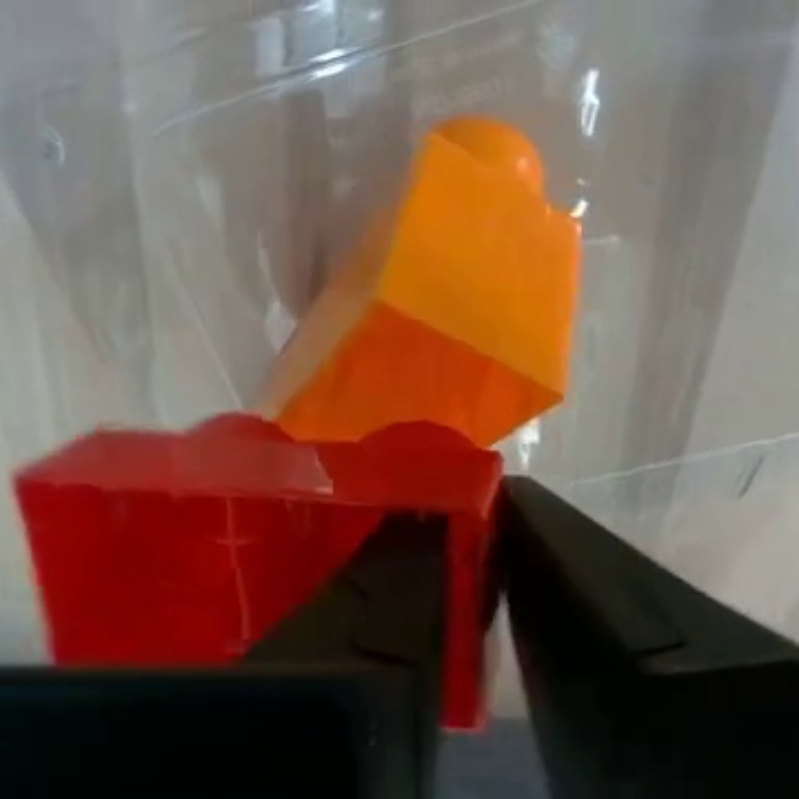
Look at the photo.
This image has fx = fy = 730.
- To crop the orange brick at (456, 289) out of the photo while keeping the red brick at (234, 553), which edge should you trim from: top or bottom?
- Top
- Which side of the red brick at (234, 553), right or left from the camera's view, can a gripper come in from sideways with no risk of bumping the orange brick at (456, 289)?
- Left
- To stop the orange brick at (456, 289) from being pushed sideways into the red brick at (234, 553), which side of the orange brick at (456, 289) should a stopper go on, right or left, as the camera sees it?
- Left
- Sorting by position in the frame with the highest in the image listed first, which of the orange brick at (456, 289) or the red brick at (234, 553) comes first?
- The orange brick
